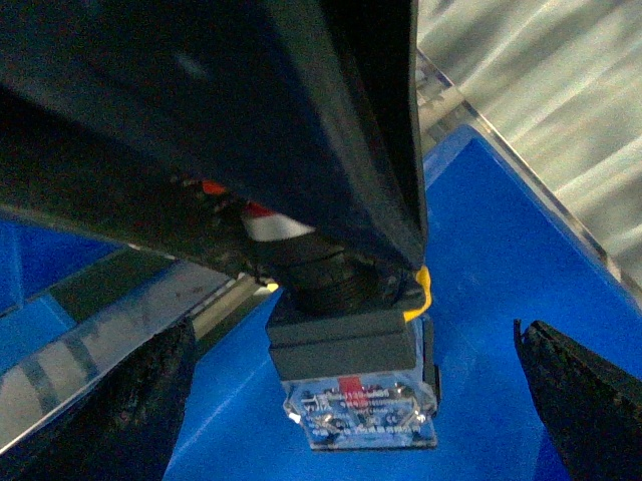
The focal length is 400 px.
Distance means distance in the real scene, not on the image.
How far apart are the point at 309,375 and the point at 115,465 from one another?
45mm

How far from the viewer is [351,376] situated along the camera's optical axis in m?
0.097

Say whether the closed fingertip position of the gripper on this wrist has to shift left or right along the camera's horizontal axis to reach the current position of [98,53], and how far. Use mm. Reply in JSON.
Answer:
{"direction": "left", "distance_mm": 28}

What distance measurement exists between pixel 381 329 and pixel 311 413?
0.036 m

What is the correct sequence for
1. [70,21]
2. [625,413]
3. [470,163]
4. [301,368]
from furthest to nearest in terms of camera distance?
[470,163]
[301,368]
[625,413]
[70,21]

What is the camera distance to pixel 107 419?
2.66 inches

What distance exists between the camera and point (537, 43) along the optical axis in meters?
0.797

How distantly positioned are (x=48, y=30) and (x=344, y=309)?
0.071 m

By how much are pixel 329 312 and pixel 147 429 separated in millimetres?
44

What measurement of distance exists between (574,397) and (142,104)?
9.3 centimetres

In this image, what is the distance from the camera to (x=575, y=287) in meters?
0.392

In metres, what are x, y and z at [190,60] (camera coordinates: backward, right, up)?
(-0.038, -0.013, 0.018)

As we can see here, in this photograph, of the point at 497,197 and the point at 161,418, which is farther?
the point at 497,197

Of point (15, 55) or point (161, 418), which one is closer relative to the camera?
point (15, 55)

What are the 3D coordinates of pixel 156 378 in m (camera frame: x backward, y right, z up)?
(-0.081, -0.033, -0.027)

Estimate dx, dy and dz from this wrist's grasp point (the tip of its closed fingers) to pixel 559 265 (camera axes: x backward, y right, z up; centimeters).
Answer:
(-29.2, 22.7, 0.3)

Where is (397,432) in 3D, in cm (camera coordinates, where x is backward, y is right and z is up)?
(-10.1, 1.9, -4.8)

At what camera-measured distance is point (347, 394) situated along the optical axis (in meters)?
0.101

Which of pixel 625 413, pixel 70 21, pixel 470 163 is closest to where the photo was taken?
pixel 70 21

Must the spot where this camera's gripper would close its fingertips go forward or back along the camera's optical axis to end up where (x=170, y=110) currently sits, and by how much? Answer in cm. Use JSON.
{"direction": "back", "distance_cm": 6.0}

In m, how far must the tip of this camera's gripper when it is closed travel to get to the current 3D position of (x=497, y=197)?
0.337

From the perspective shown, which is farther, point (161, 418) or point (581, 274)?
point (581, 274)

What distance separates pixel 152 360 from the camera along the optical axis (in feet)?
0.268

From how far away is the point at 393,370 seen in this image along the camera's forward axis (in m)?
0.092

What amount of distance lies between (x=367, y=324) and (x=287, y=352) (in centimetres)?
2.2

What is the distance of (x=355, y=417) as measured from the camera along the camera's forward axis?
0.104 metres

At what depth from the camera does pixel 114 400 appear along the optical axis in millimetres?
71
